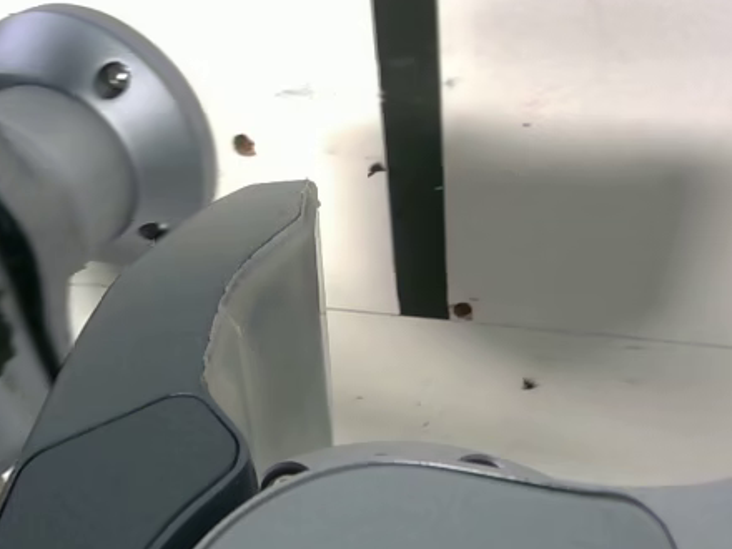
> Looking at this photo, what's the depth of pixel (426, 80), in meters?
Depth: 0.21m.
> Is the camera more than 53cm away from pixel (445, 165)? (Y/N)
N
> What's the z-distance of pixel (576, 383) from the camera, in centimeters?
Depth: 26cm.
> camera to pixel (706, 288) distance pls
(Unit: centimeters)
Close to 23cm.
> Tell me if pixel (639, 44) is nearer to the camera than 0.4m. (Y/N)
Y
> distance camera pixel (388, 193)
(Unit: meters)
That's 0.23m.
